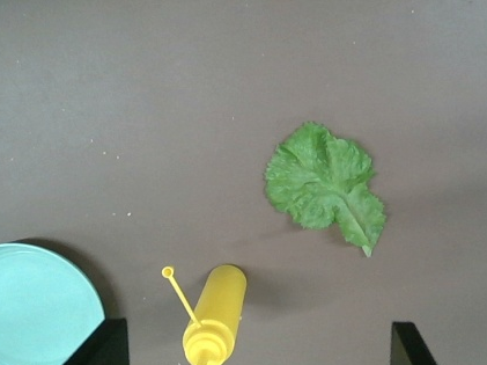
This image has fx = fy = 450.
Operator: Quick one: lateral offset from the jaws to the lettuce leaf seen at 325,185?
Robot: Roughly 5.1 centimeters right.
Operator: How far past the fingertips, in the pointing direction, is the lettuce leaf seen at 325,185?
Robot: About 35.2 centimeters along the axis.
